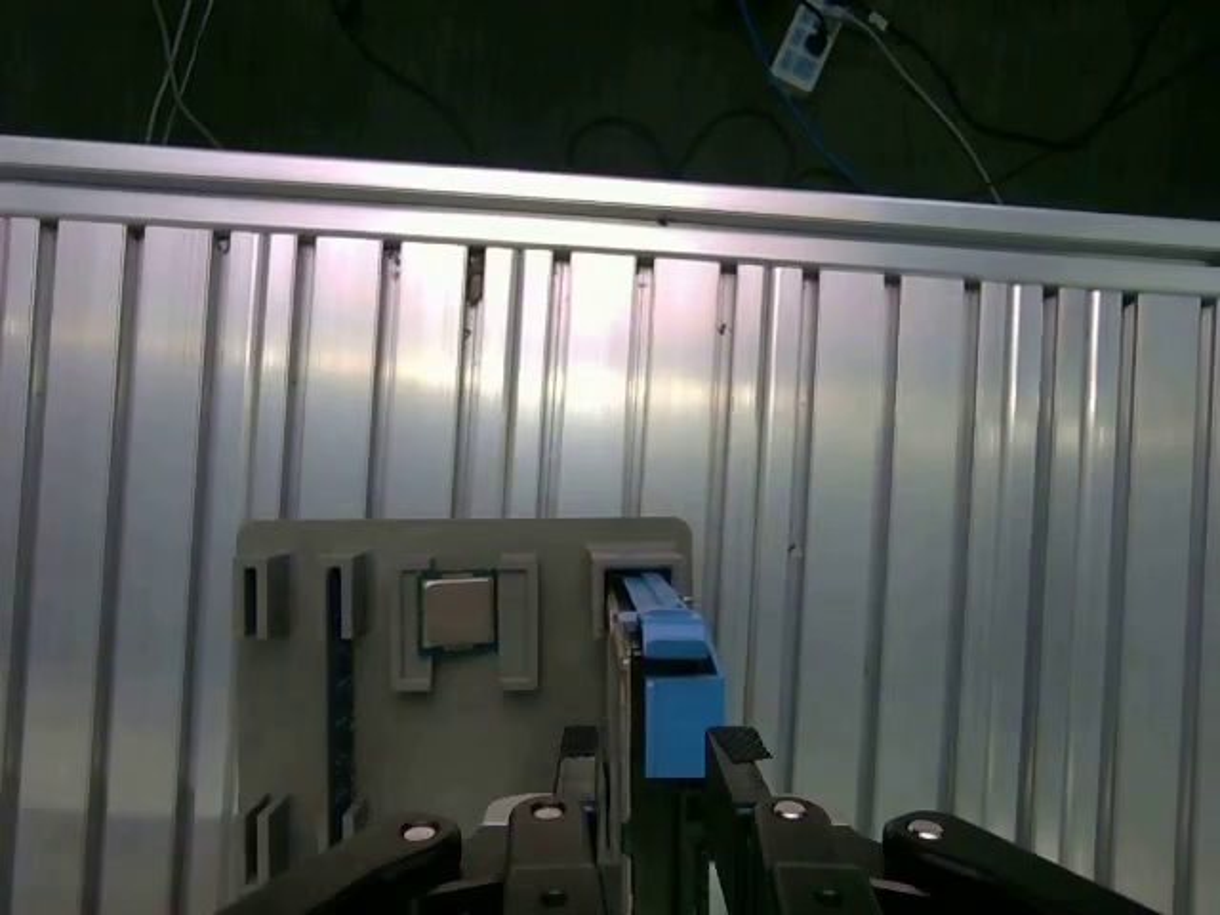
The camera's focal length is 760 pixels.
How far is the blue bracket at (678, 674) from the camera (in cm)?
21.3
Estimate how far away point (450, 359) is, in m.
0.355
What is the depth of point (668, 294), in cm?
36.0
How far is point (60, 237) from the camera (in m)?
0.350
